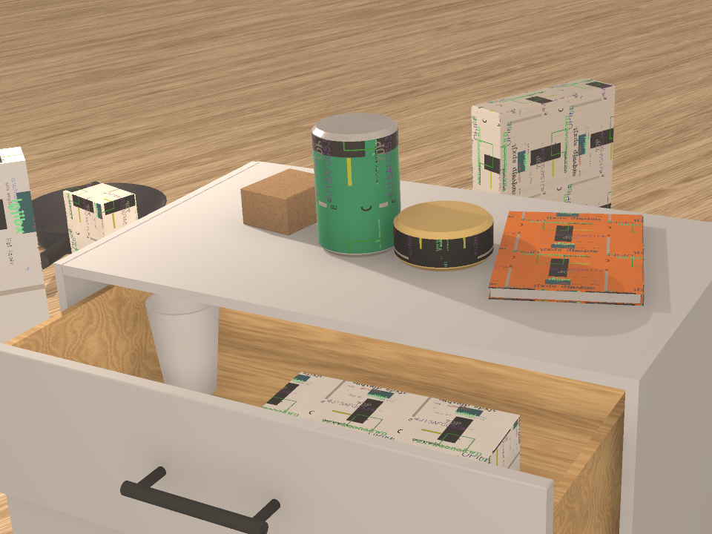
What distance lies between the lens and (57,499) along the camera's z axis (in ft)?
3.222

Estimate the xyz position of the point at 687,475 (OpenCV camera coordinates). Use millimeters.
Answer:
(273, 172, 1018)

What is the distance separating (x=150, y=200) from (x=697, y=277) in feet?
4.137

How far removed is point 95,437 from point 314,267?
0.778ft

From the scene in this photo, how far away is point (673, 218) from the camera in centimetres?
111.9

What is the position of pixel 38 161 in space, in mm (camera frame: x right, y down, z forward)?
(-621, -207, 2418)

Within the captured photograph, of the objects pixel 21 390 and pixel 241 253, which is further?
pixel 241 253

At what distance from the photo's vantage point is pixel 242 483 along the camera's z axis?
0.871 m

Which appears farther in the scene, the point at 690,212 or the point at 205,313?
the point at 690,212

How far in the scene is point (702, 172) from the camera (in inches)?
85.69

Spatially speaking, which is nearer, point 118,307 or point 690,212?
point 118,307

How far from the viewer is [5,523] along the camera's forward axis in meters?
1.259

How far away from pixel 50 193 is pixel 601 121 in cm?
96.8

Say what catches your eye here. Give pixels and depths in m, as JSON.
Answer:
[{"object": "cup", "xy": [185, 341], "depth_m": 1.115}]

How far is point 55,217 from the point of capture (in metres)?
2.082

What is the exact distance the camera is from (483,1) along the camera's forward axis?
3730 millimetres

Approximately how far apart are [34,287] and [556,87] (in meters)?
0.703

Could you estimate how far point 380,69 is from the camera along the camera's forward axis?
9.820 feet
